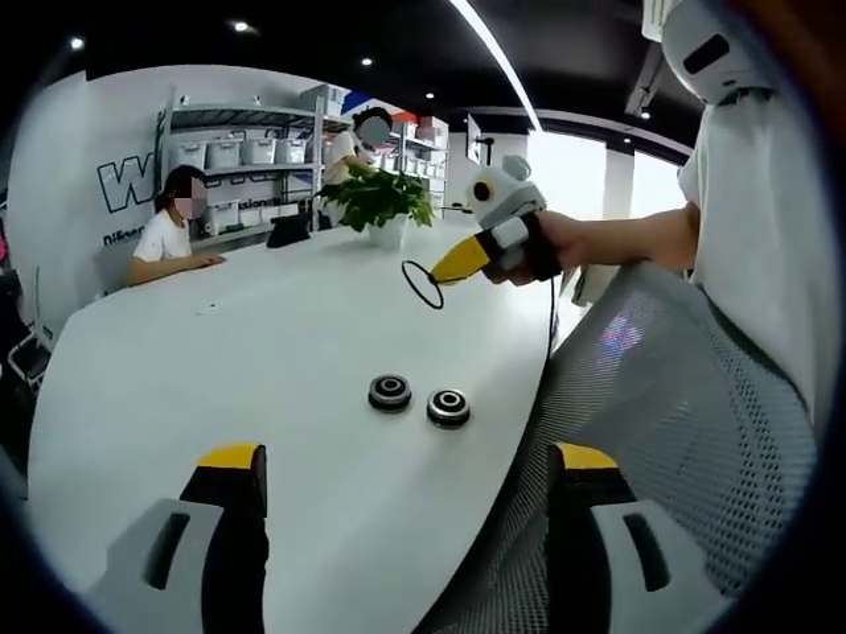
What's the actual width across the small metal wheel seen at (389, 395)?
Approx. 42 millimeters.
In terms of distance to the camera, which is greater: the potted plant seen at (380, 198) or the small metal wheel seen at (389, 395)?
The potted plant.
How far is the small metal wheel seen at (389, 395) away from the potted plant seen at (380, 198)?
Approx. 770 millimeters.
